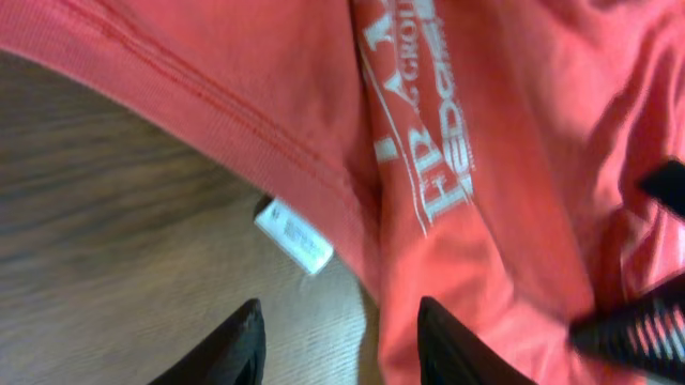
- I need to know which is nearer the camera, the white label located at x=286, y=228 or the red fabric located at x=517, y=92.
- The white label, by the look of it.
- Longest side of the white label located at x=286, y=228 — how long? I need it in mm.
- It comes to about 34mm.
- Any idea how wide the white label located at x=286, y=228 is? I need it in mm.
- 14mm, roughly.
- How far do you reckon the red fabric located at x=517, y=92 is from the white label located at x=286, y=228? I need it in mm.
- approx 152mm
